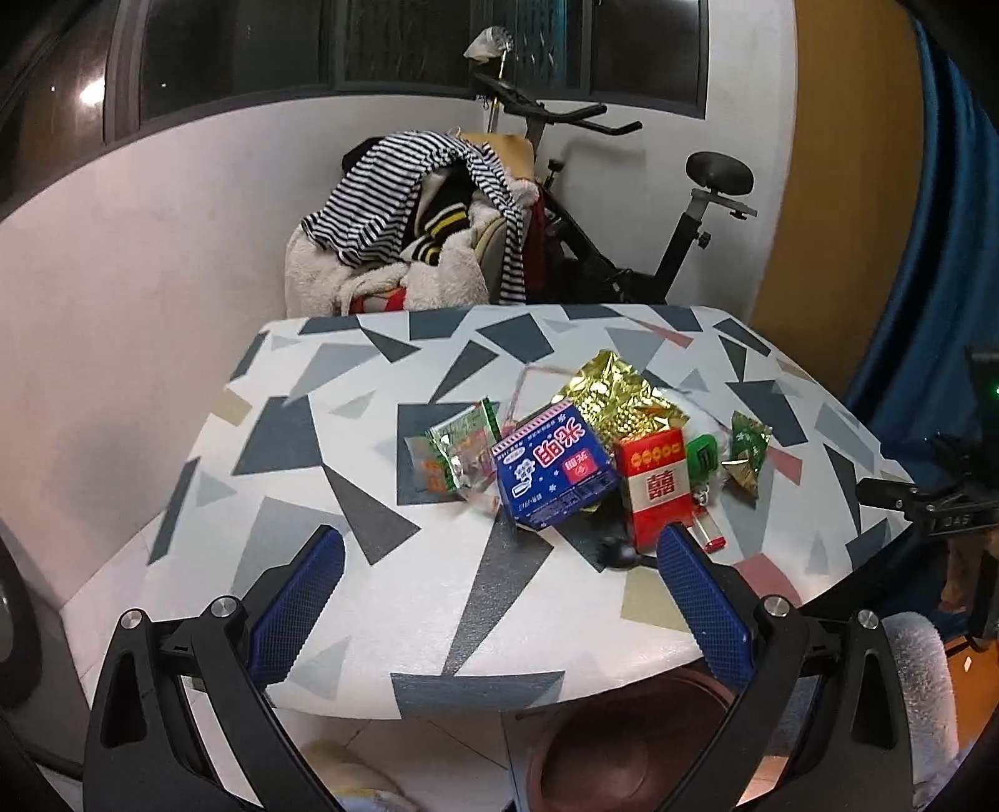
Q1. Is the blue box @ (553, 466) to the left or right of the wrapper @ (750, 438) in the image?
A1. left

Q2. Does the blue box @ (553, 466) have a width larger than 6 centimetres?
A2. yes

